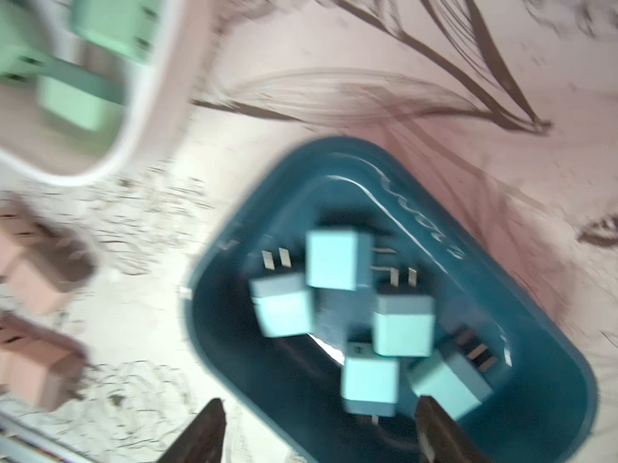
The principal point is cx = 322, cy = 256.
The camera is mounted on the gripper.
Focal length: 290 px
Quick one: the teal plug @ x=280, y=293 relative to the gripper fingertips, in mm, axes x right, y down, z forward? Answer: (-31, -23, 116)
